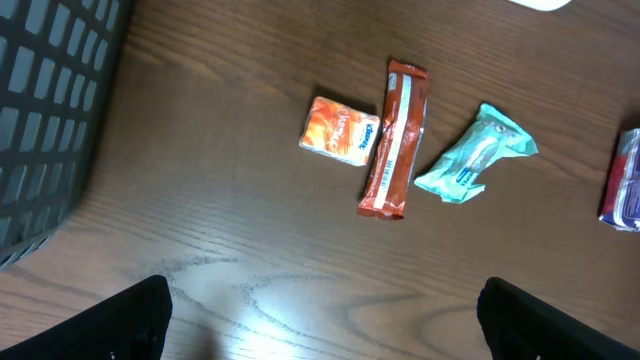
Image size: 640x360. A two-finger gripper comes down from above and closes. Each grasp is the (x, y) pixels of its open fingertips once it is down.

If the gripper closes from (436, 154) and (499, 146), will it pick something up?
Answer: No

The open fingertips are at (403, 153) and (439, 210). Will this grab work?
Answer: No

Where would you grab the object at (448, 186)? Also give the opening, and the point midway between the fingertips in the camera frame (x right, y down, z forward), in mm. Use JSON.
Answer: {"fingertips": [[451, 120], [485, 179]], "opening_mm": 81, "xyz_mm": [170, -35, 376]}

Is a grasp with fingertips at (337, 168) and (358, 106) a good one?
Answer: Yes

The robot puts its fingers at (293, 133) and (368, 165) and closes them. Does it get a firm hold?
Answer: Yes

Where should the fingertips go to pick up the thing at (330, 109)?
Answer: [[326, 166], [348, 100]]

